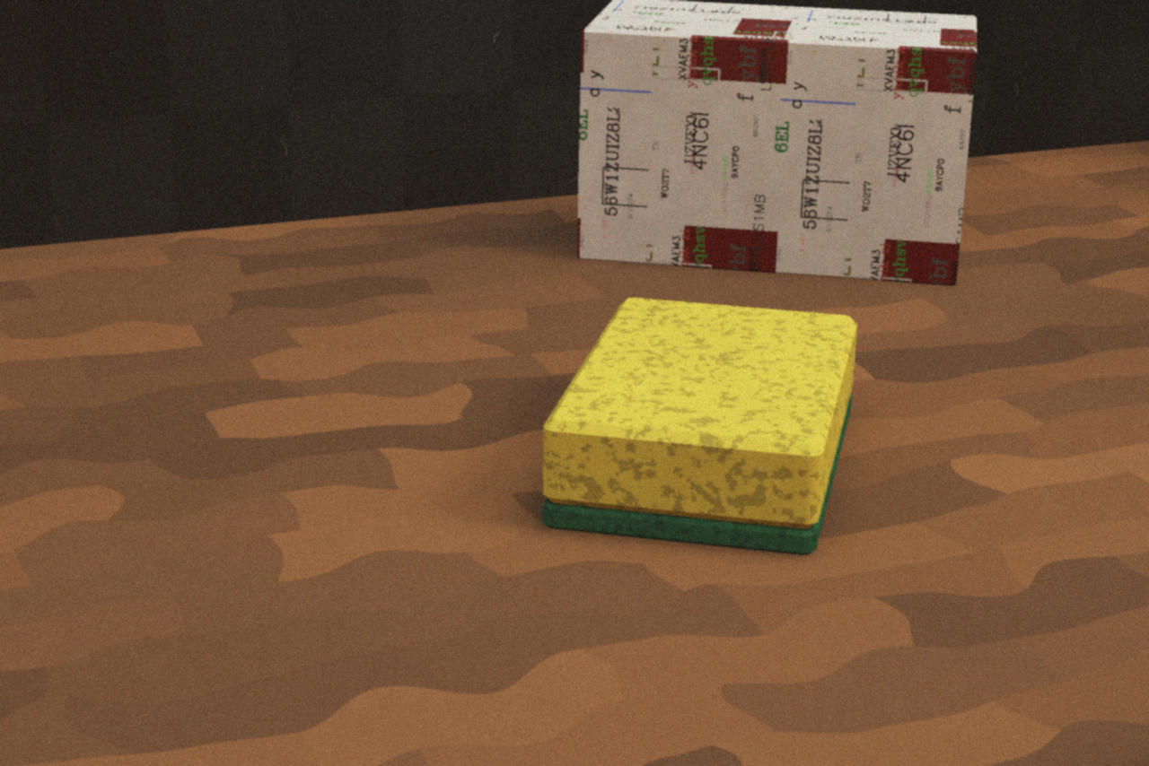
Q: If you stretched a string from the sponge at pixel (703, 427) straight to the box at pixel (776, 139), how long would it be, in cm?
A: 20.7 cm
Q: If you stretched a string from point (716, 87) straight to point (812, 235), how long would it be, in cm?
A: 5.6 cm
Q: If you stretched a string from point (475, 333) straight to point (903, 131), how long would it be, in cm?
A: 15.0 cm
